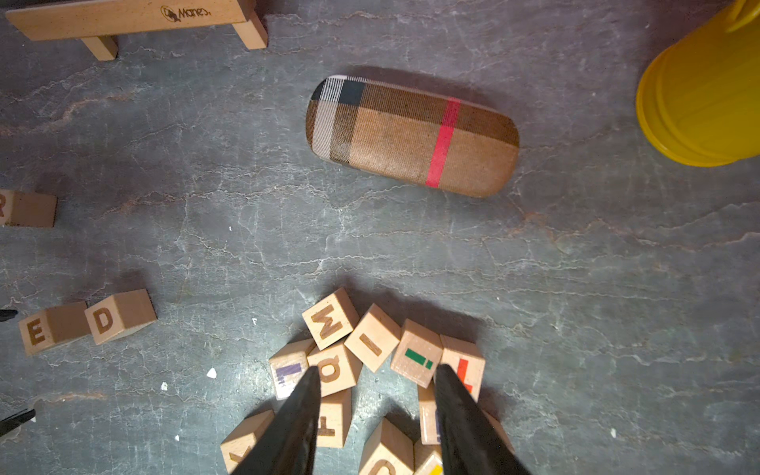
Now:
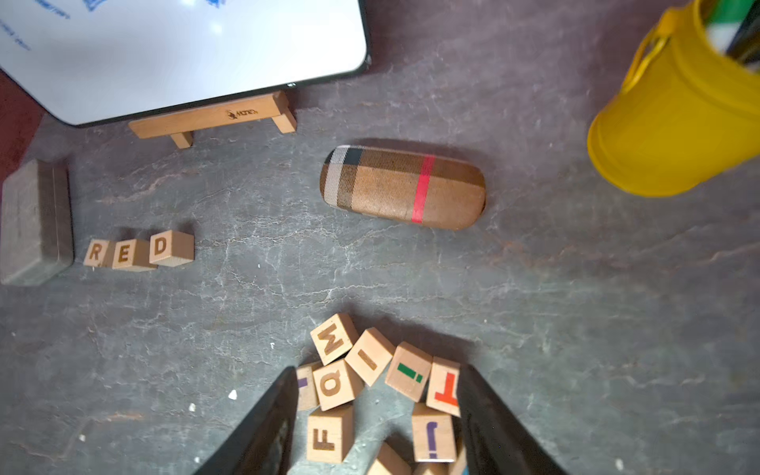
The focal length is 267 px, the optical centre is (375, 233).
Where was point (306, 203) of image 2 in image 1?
[286, 151]
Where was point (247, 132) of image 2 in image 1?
[197, 44]
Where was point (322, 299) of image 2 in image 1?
[312, 270]
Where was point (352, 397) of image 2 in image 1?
[353, 383]
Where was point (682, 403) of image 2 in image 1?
[680, 380]
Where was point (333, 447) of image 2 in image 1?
[333, 432]
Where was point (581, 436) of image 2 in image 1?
[581, 409]
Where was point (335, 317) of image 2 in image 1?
[332, 297]
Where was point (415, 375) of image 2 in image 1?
[424, 361]
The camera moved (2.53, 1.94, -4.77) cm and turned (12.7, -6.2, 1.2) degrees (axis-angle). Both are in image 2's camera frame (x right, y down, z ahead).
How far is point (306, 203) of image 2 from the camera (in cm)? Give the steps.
In image 1: (286, 151)
Lens distortion: small
With the camera's turn undone = (286, 151) rotated by (-12.7, 6.2, -1.2) degrees = (319, 215)
Parallax in x = 319 − 306 = 13 px
Pixels from centre = 319 − 375 = -56 px
Depth = (focal length × move right − pixels from centre × move ahead) ÷ parallax = (267 × 2.53 − (-56) × (-4.77)) ÷ 13 = (675.51 − 267.12) ÷ 13 = 408.39 ÷ 13 = 31.4 cm
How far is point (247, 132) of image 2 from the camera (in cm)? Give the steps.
In image 1: (197, 44)
Lens distortion: small, but non-square pixels can throw off triangulation
Depth by eye ≈ 35.1 cm
